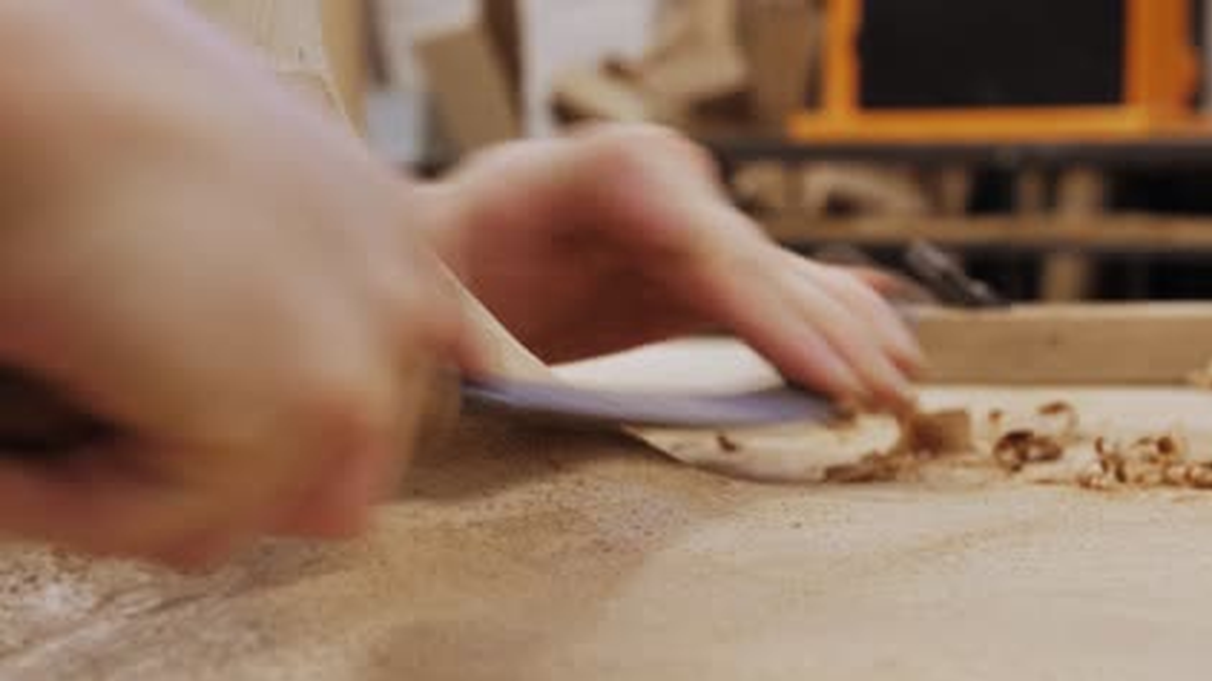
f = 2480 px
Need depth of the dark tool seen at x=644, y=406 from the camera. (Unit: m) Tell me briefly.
I'd say 0.745 m.

